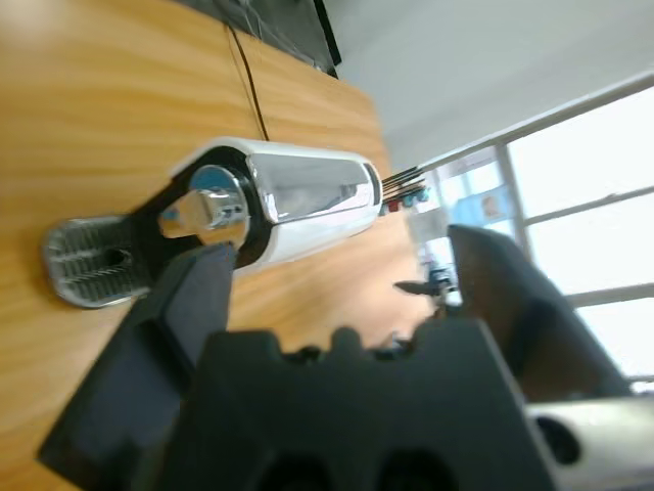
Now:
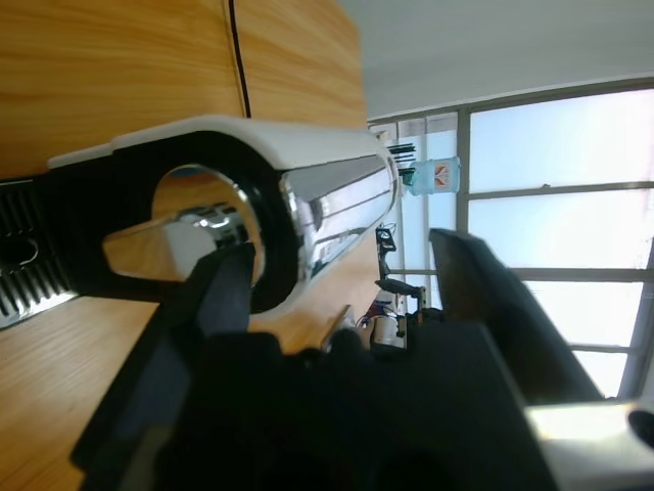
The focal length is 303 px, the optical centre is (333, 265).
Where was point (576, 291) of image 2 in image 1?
out of view
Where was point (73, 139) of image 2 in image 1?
[155, 195]
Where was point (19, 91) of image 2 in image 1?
[121, 167]
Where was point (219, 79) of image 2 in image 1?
hidden
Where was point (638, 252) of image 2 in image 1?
out of view
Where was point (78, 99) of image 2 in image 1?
[157, 171]
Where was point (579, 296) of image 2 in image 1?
out of view
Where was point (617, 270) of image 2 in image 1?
out of view
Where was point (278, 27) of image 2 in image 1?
[297, 108]
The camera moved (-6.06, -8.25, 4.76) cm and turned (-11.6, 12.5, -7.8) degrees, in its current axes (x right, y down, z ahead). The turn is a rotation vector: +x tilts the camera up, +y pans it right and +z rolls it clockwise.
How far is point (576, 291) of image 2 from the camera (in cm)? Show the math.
Match in image 1: out of view, so can't triangulate
Depth ~ 203.9 cm
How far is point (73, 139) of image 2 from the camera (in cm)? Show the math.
Match in image 1: (155, 195)
Lens distortion: small
Corrected for the turn = (155, 195) rotated by (11.6, -12.5, 7.8) degrees = (48, 69)
Disparity in y = 69 - 139 = -70 px
Pixels from centre = 69 - 265 = -196 px
Depth = (focal length * move down - pixels from centre * move ahead) / disparity = (303 * (-8.25) - (-196) * 4.76) / (-70) = (-2499.75 - (-932.96)) / (-70) = -1566.79 / (-70) = 22.4 cm
